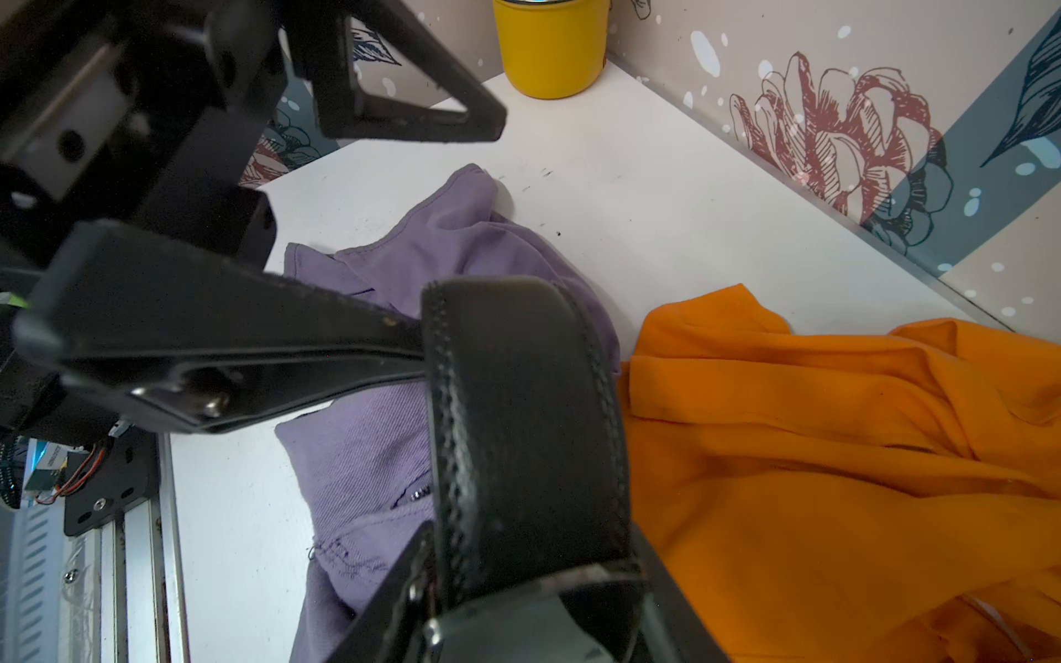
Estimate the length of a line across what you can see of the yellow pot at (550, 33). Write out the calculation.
Real span ≈ 14.8 cm
Opposite edges: (500, 49), (604, 49)
Apparent span = 604 - 500 = 104 px
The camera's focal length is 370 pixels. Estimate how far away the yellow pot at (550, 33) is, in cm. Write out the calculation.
Distance from the camera = focal length · real span / apparent span = 370 · 14.8 / 104 = 52.7 cm
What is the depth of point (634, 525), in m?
0.09
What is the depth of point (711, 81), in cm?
51.4
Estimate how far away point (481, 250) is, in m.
0.38
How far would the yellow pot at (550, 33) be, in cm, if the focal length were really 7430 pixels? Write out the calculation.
Distance from the camera = focal length · real span / apparent span = 7430 · 14.8 / 104 = 1057.3 cm
